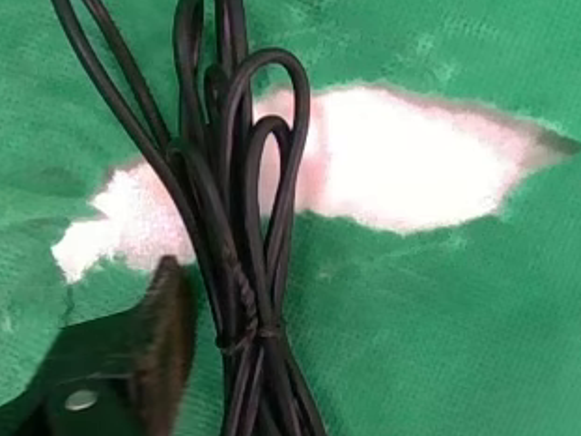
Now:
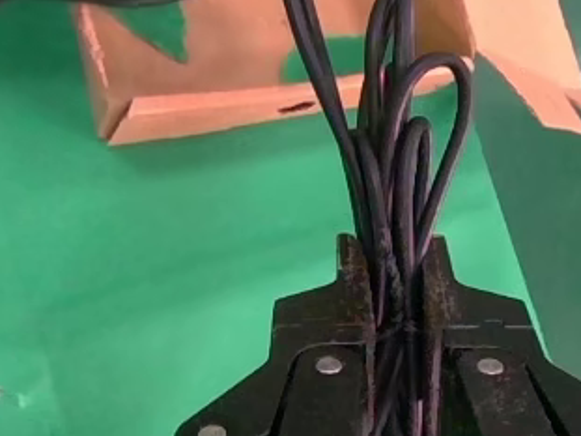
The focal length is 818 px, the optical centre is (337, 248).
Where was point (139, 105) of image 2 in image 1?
out of view
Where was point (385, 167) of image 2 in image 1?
moved
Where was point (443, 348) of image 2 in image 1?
on the gripper
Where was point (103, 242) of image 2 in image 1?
out of view
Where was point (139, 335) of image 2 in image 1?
out of view
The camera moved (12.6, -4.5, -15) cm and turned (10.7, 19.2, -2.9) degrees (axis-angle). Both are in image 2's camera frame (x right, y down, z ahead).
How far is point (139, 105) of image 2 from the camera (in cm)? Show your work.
Match in image 1: out of view, so can't triangulate
Estimated depth ≈ 31.9 cm
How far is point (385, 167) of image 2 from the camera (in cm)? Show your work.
Match in image 1: it moved, so can't triangulate
Estimated depth ≈ 15.2 cm
